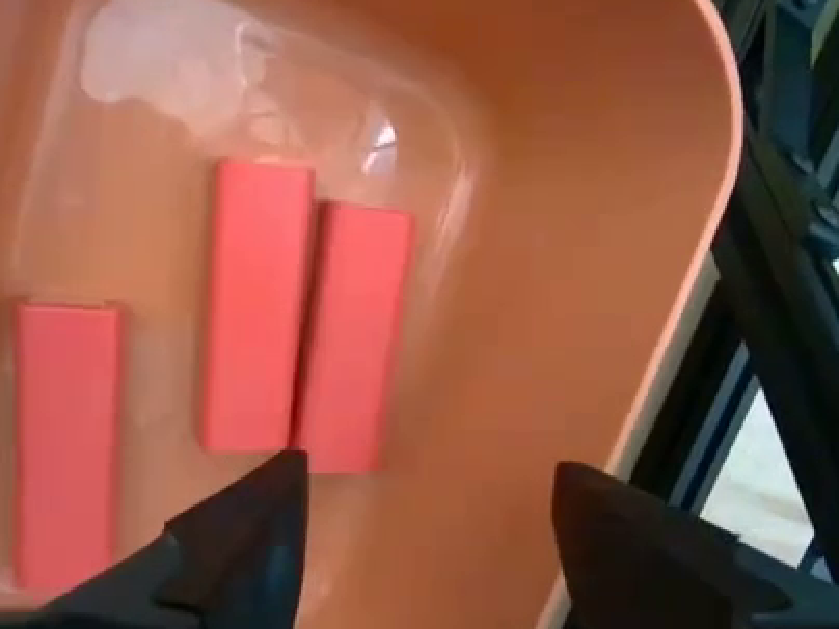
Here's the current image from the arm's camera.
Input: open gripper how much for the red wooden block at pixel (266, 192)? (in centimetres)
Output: Around 2.3 centimetres across.
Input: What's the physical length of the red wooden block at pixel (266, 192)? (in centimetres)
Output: Maybe 7.1 centimetres.
